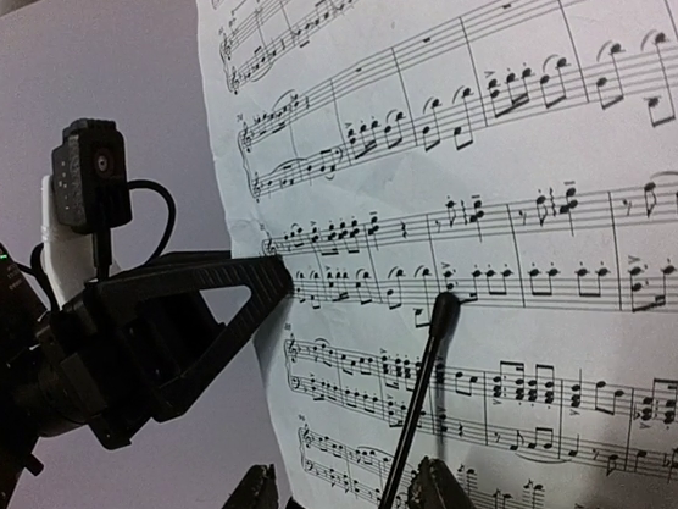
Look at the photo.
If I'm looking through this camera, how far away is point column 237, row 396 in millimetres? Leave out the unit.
569
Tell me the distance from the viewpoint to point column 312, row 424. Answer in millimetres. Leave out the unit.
162
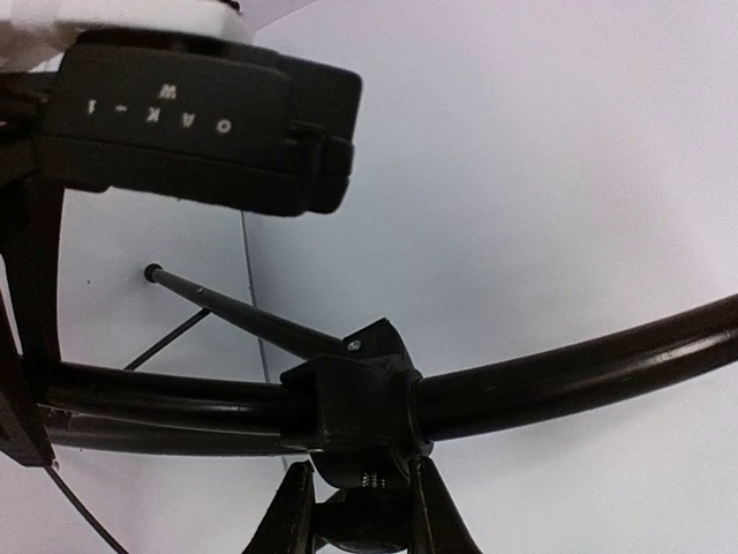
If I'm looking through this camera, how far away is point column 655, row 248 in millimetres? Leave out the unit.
377
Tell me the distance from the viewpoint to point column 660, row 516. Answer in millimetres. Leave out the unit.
331
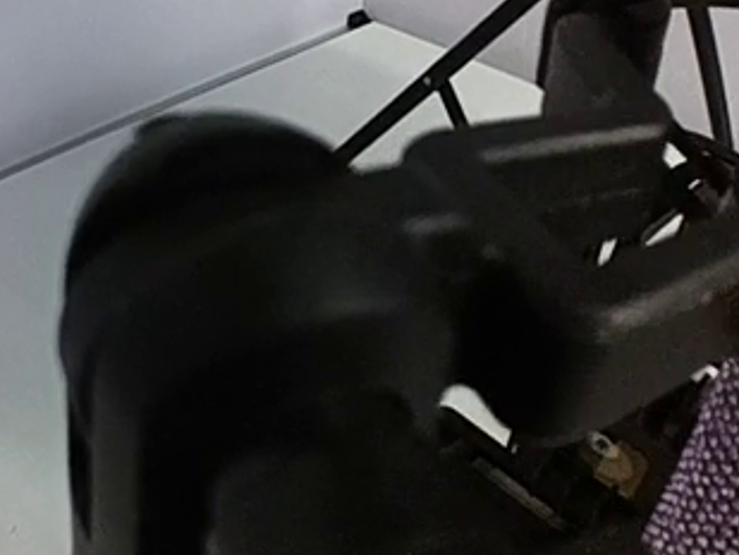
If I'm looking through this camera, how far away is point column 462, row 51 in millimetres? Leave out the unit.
467
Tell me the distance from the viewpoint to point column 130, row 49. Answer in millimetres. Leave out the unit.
652
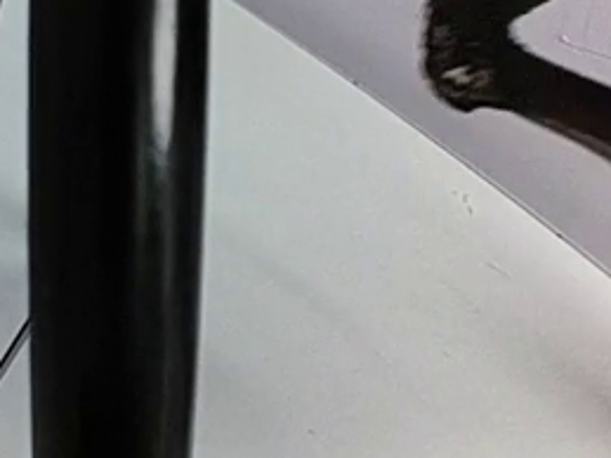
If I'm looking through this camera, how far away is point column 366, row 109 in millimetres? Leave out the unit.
598
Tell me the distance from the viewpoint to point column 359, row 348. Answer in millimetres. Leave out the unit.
411
